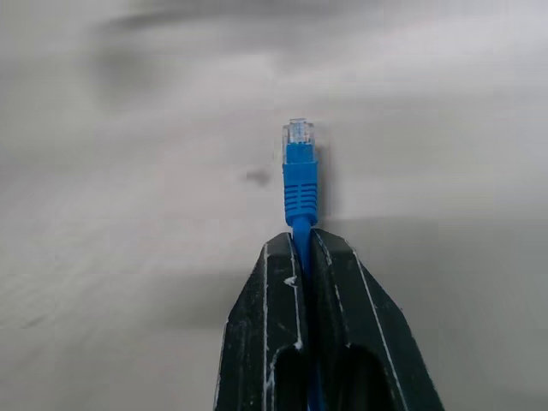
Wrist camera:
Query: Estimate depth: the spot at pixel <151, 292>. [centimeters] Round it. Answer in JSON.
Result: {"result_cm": 10}
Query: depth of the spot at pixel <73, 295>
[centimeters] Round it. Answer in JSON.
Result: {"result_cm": 10}
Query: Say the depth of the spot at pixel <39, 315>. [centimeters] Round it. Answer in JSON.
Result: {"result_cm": 10}
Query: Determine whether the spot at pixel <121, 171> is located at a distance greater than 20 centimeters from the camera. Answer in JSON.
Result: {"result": false}
